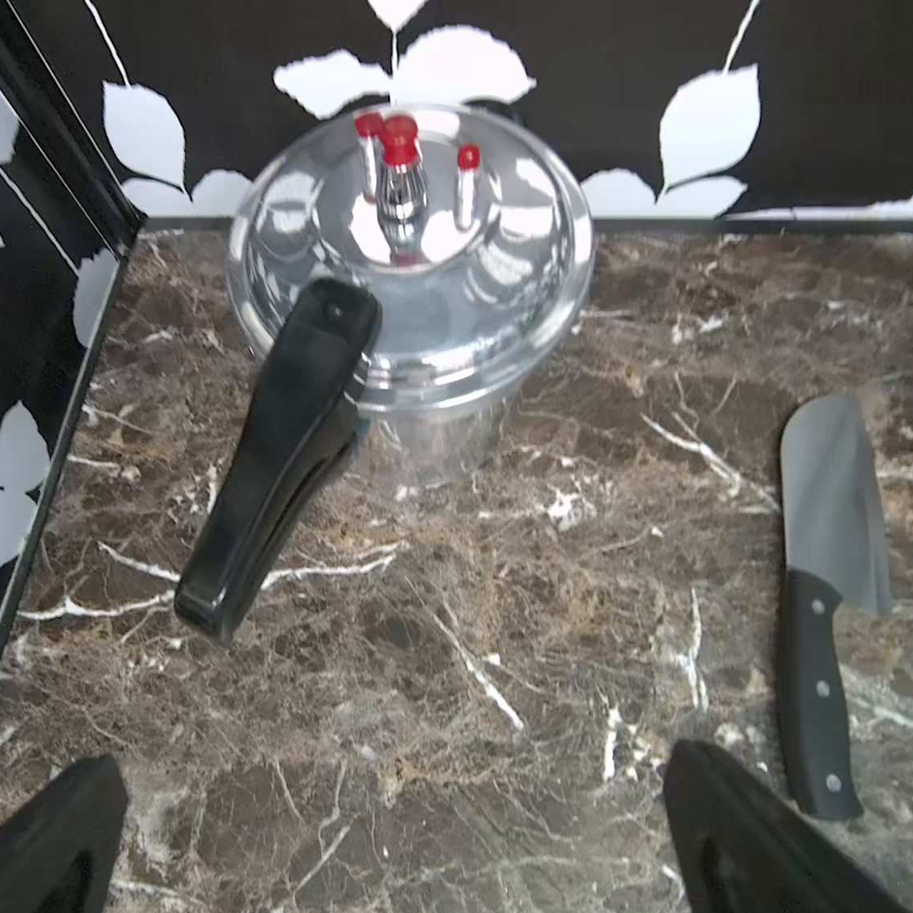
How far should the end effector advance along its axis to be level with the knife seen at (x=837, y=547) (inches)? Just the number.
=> 9.6
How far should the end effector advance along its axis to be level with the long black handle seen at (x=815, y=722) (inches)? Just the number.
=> 6.2
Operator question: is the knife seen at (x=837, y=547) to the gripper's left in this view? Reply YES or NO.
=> NO.
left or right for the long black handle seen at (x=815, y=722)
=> right
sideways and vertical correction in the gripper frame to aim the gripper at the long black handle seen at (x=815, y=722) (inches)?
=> 9.9 to the right, 6.9 down
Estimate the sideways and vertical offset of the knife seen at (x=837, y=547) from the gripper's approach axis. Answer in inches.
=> 12.1 to the right, 4.7 down
